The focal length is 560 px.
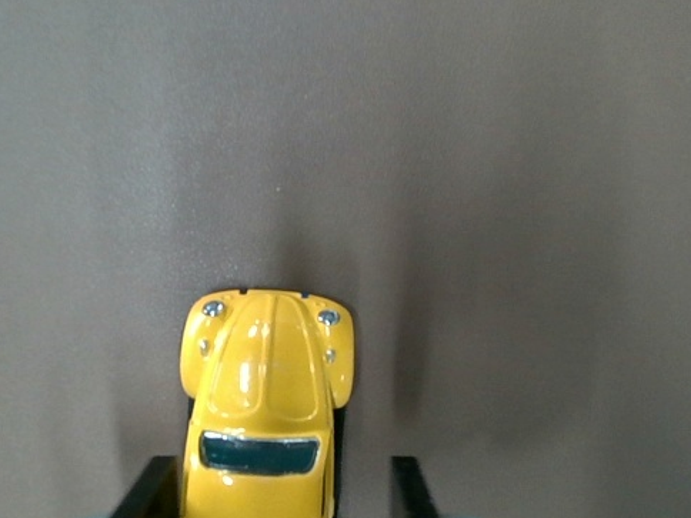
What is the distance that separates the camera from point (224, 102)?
159 millimetres

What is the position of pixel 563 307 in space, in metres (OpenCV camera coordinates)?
(0.066, 0.015, 0.170)

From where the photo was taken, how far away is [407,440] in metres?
0.170

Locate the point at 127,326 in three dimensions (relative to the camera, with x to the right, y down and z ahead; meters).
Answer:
(-0.065, 0.020, 0.161)

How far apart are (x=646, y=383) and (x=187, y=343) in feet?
0.453

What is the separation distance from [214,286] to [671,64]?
0.150 metres

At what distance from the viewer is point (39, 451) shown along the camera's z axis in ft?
0.529

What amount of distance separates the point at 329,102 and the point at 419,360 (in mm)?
81

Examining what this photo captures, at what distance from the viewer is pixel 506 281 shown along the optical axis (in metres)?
0.168

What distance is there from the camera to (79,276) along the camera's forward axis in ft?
0.522

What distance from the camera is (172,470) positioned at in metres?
0.149

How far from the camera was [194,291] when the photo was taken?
16.2 centimetres

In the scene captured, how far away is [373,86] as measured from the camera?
162 millimetres

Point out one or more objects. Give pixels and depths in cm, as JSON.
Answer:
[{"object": "car", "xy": [264, 465], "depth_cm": 13.3}]

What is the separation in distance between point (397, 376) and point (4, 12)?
15.6 centimetres
